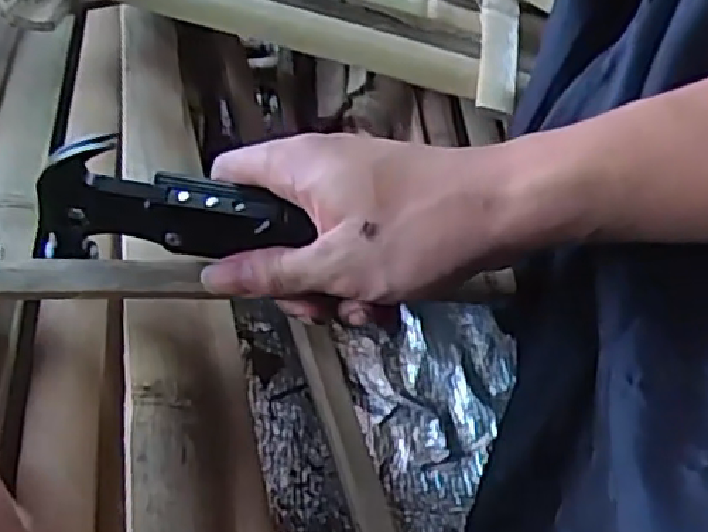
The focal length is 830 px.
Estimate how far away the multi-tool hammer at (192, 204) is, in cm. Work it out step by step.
Edges: (37, 221), (312, 221)
Real span across the view ≈ 11.1 cm
Apparent span = 312 - 37 = 275 px
Distance = focal length × real span / apparent span = 830 × 11.1 / 275 = 33.5 cm
